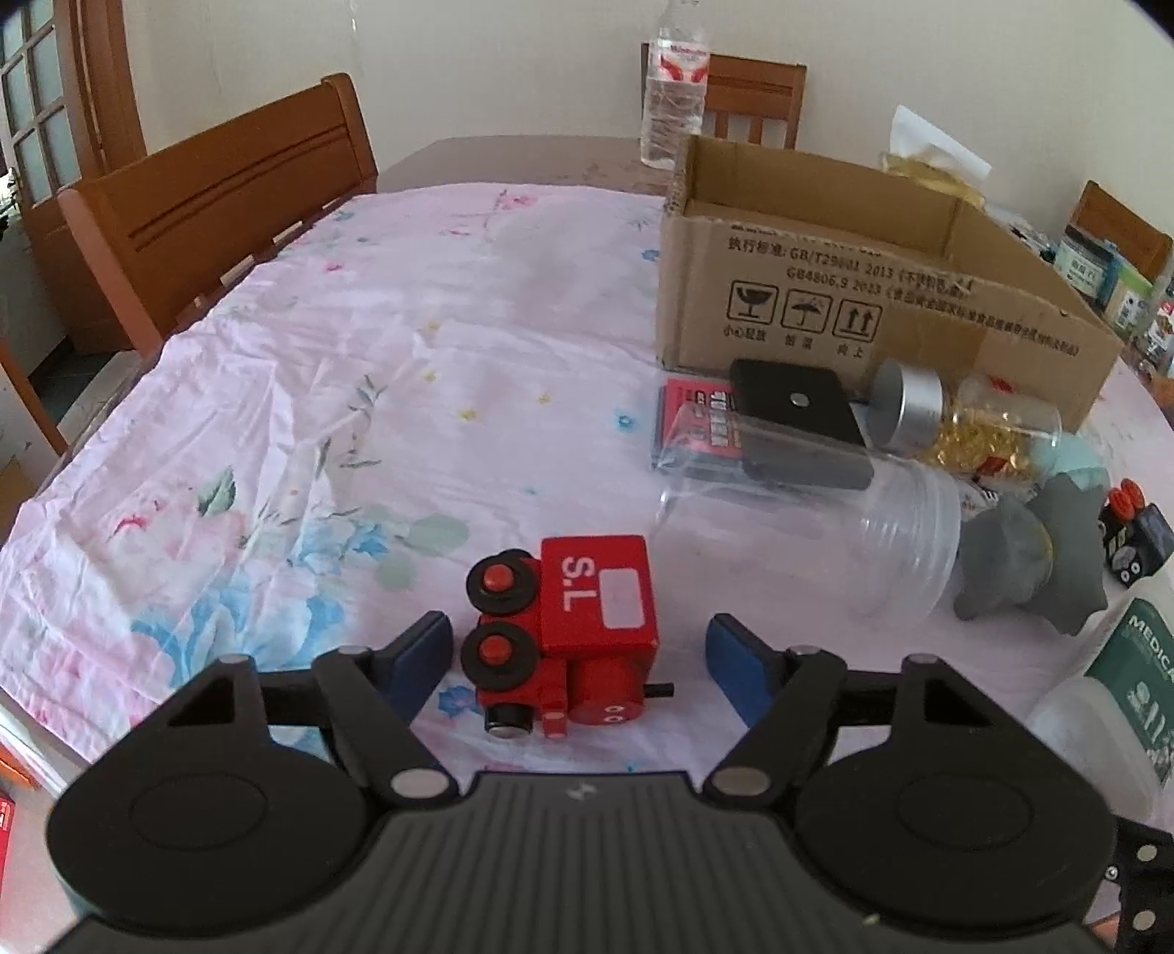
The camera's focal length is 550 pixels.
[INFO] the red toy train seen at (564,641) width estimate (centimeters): 5
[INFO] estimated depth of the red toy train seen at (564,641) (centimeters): 13
